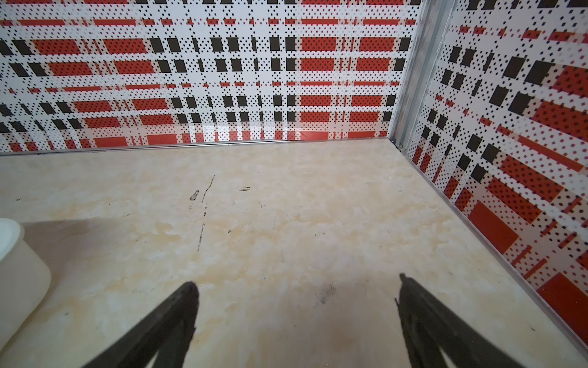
From the viewpoint of this photo, point (286, 323) is 19 centimetres away.
Comparing how far point (260, 18) and point (222, 320) are from the camera, the farther is point (260, 18).
The extra depth of point (152, 61) over point (366, 301) is 20 centimetres.
Point (363, 278) and point (222, 320) are 15 centimetres apart.
The real-world distance between point (260, 18) and point (366, 301) is approximately 45 centimetres.
The distance from the camera to point (363, 278) is 22 centimetres.
In this image, the depth of point (79, 203) is roughly 33 centimetres.
